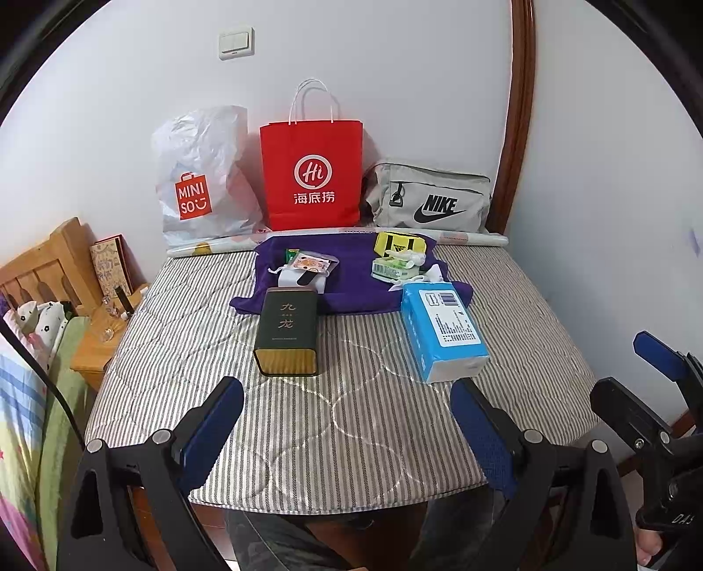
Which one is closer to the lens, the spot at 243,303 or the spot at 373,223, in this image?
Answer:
the spot at 243,303
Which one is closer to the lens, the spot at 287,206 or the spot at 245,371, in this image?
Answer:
the spot at 245,371
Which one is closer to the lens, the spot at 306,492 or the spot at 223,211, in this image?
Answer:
the spot at 306,492
